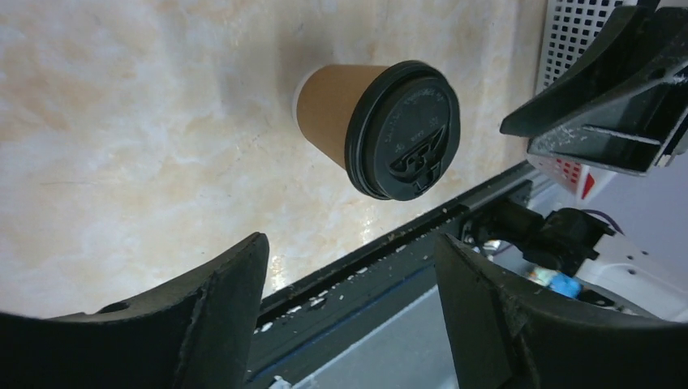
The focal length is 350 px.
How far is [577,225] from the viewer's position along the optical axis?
475 millimetres

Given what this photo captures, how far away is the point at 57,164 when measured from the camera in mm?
194

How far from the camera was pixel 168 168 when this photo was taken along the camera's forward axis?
23.2cm

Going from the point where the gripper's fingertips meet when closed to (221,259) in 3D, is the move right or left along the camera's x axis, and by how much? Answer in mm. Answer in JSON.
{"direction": "left", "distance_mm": 40}

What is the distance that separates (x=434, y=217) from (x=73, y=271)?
15.49 inches

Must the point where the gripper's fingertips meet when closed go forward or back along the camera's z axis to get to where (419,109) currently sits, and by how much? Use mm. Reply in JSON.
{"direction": "forward", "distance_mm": 56}

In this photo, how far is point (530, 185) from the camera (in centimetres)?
60.9

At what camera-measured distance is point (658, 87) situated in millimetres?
217

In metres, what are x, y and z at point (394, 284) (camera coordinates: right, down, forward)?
(0.061, 0.122, 0.473)

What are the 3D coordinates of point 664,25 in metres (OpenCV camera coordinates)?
(0.210, -0.113, 0.231)

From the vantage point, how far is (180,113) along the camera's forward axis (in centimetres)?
22.3

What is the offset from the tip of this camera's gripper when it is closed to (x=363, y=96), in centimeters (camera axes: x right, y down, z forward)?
(0.7, -7.3, 4.4)

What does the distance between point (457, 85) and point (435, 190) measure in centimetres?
13.0

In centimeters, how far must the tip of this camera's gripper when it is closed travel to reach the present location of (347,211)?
21.1

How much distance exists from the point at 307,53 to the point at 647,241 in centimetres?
78.9

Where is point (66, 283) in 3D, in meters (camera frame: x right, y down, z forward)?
(-0.181, 0.056, 0.221)

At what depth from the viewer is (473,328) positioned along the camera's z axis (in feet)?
0.328

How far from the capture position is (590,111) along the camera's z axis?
22.0 cm

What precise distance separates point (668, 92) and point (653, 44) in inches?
1.68

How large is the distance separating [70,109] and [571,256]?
537 mm

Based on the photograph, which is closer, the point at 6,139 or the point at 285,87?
the point at 6,139

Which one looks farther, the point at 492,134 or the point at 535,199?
the point at 535,199

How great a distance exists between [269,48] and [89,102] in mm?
114

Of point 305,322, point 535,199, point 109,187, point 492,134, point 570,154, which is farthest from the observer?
point 535,199

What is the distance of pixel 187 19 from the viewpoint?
20.5 cm

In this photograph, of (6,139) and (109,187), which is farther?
(109,187)

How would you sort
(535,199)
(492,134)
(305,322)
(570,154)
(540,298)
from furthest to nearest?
(535,199)
(492,134)
(305,322)
(570,154)
(540,298)
